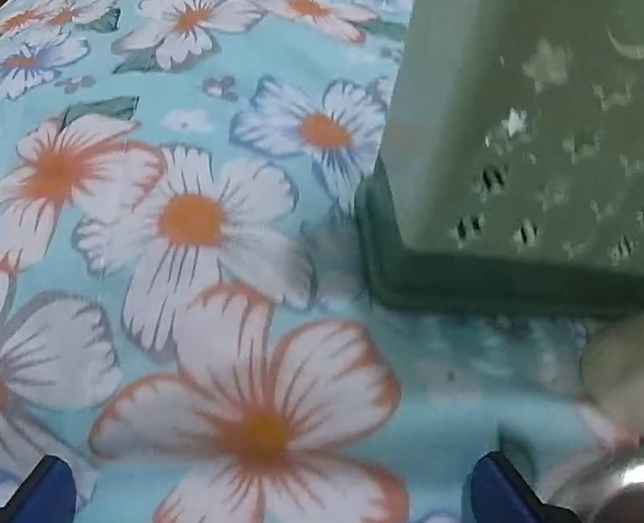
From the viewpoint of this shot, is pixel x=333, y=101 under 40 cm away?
Yes.
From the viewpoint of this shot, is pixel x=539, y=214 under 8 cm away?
No.
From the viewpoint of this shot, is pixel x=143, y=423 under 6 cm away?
No.
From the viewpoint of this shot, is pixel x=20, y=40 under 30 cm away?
Yes.
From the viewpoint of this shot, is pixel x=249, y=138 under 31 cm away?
Yes.
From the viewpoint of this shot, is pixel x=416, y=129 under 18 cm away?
Yes.
